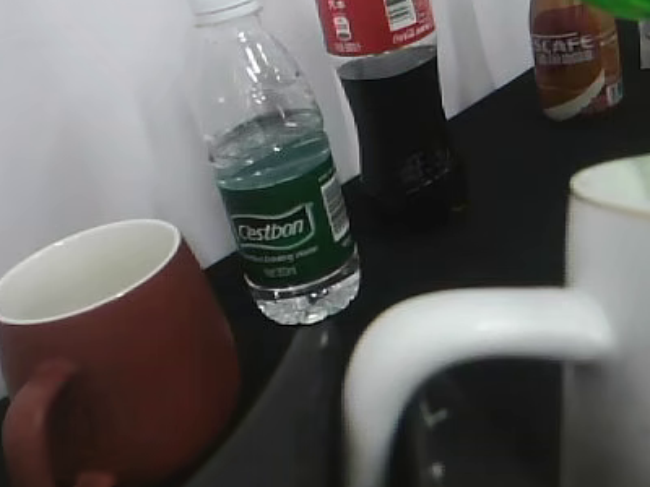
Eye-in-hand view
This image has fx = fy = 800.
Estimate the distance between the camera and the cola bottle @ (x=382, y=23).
37.1 cm
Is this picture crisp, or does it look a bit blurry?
A bit soft and blurry
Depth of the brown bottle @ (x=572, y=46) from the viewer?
47.6 cm
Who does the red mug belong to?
I can't tell from the photo who owns the red mug.
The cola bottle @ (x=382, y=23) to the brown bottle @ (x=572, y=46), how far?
16.3 cm
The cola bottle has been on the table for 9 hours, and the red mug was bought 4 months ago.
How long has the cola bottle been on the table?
9 hours
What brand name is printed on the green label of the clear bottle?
The green label has the name Cestbon printed on it in white letters.
